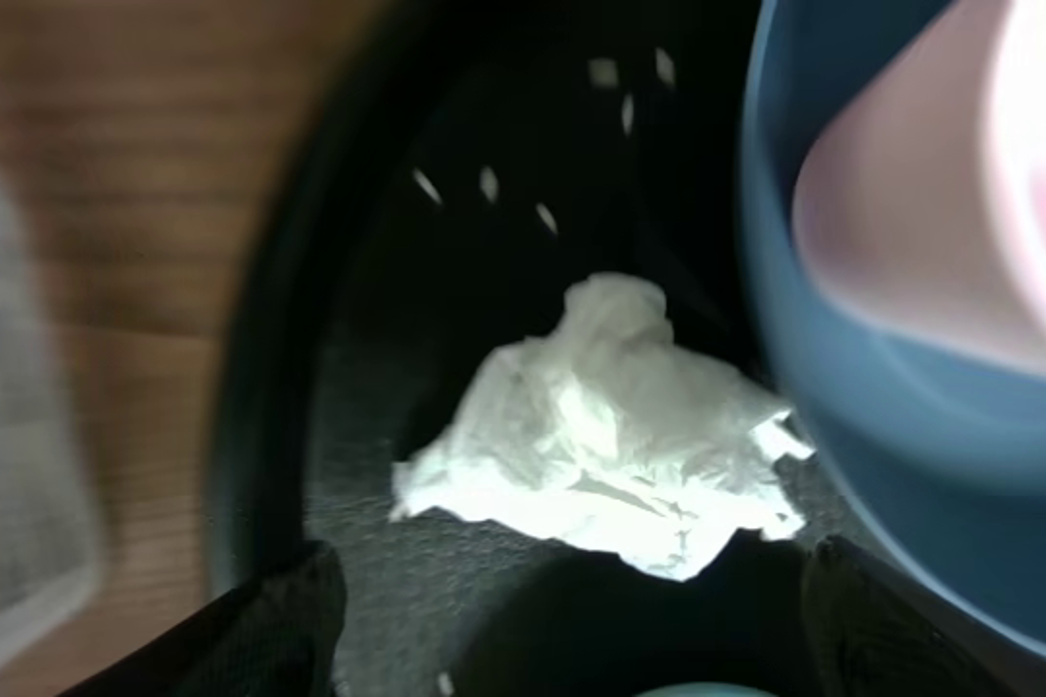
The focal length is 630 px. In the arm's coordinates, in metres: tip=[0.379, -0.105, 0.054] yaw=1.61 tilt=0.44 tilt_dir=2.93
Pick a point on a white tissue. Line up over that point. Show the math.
White tissue: at (613, 444)
Going straight down, the gripper lands at: (548, 499)
Gap right in the image ≈ 0.013 m
Gap up in the image ≈ 0.012 m
Image right, in the arm's axes = (cos(yaw), sin(yaw)) = (cos(1.61), sin(1.61)) = (-0.039, 0.999)
Image up, in the arm's axes = (-sin(yaw), cos(yaw)) = (-0.999, -0.039)
Move = gap right · image right + gap up · image up = 0.013 · (-0.039, 0.999) + 0.012 · (-0.999, -0.039) = (-0.012, 0.013) m
Target = tip + move = (0.379, -0.105) + (-0.012, 0.013) = (0.367, -0.092) m
Distance to move = √((-0.012)² + 0.013²) = 0.018 m
Already lined up (within 0.02 m)? 0.018 < 0.02, so yes
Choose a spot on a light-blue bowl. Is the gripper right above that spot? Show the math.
Light-blue bowl: at (1012, 475)
Going straight down, the gripper lands at: (548, 499)
Gap right in the image ≈ 0.124 m
Gap up in the image ≈ 0.000 m
Image right, in the arm's axes = (cos(yaw), sin(yaw)) = (cos(1.61), sin(1.61)) = (-0.039, 0.999)
Image up, in the arm's axes = (-sin(yaw), cos(yaw)) = (-0.999, -0.039)
Move = gap right · image right + gap up · image up = 0.124 · (-0.039, 0.999) + 0.000 · (-0.999, -0.039) = (-0.005, 0.124) m
Target = tip + move = (0.379, -0.105) + (-0.005, 0.124) = (0.374, 0.019) m
Distance to move = √((-0.005)² + 0.124²) = 0.124 m
Lined up (within 0.02 m)? 0.124 ≥ 0.02, so no
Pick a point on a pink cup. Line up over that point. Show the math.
Pink cup: at (994, 184)
Going straight down, the gripper lands at: (548, 499)
Gap right in the image ≈ 0.048 m
Gap up in the image ≈ 0.055 m
Image right, in the arm's axes = (cos(yaw), sin(yaw)) = (cos(1.61), sin(1.61)) = (-0.039, 0.999)
Image up, in the arm's axes = (-sin(yaw), cos(yaw)) = (-0.999, -0.039)
Move = gap right · image right + gap up · image up = 0.048 · (-0.039, 0.999) + 0.055 · (-0.999, -0.039) = (-0.057, 0.046) m
Target = tip + move = (0.379, -0.105) + (-0.057, 0.046) = (0.322, -0.059) m
Distance to move = √((-0.057)² + 0.046²) = 0.073 m
Already lined up (within 0.02 m)? 0.073 ≥ 0.02, so no
